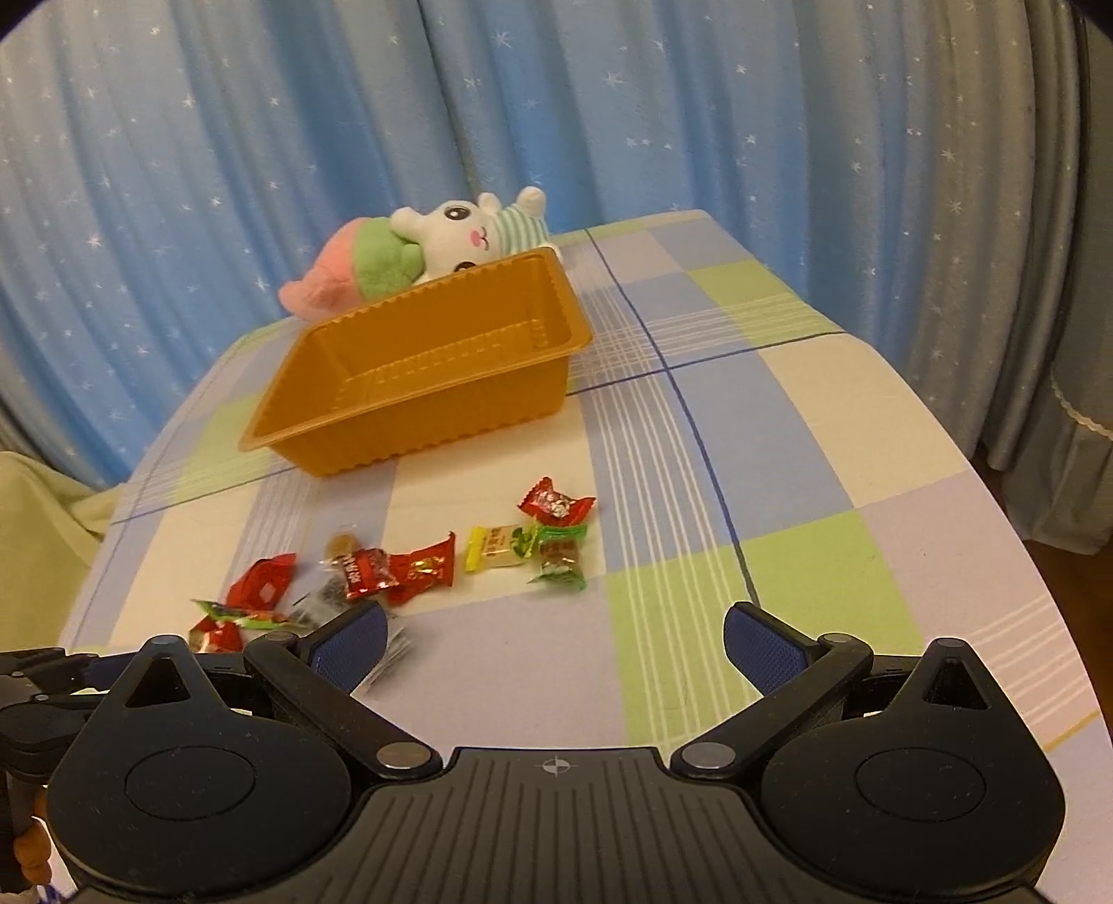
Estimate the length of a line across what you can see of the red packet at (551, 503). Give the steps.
True span ≈ 3.6 cm
Opposite edges: (529, 493), (585, 518)
Apparent span = √((585 − 529)² + (518 − 493)²) = 61 px
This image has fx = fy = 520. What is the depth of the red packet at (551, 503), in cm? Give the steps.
Depth = focal length × true span ÷ apparent span = 520 × 3.6 ÷ 61 = 30.7 cm
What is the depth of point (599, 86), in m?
0.593
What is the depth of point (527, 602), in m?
0.280
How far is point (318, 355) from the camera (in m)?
0.484
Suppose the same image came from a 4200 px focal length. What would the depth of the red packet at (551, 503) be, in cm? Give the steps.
Depth = focal length × true span ÷ apparent span = 4200 × 3.6 ÷ 61 = 247.9 cm
